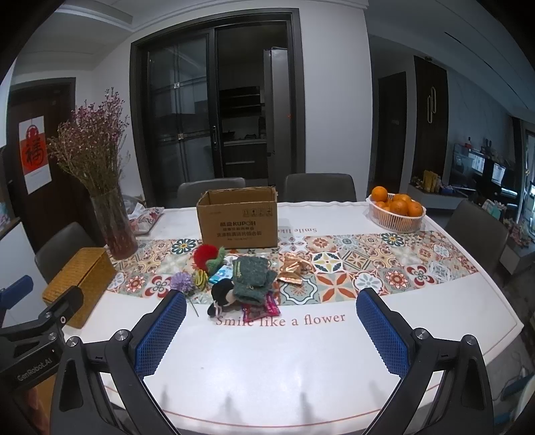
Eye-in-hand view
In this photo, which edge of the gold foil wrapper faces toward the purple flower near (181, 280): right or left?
left
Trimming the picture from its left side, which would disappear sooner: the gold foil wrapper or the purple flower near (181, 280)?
the purple flower
